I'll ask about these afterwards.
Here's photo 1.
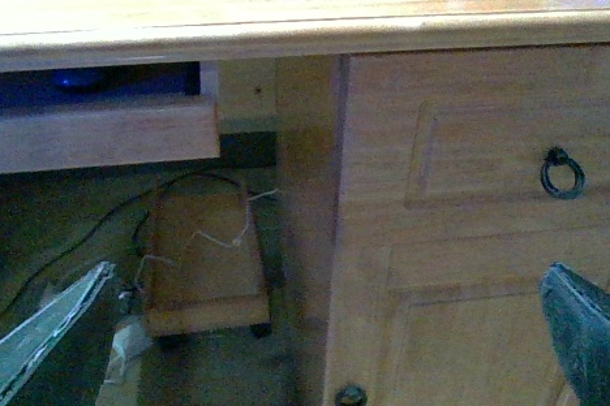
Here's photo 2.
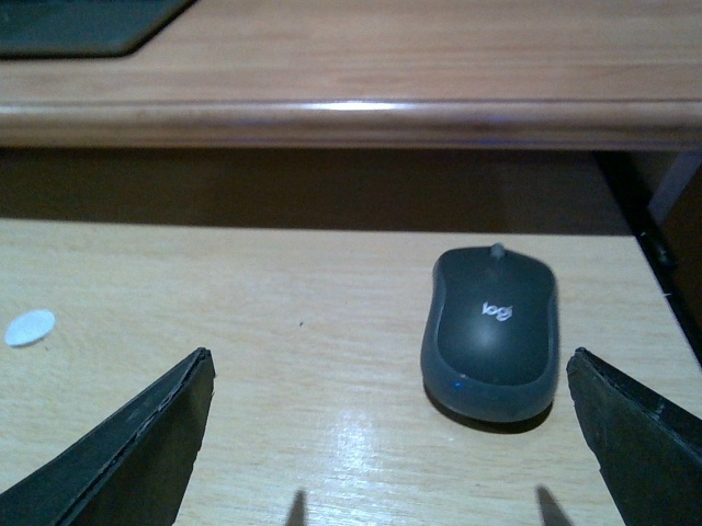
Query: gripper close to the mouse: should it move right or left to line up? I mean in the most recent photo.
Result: right
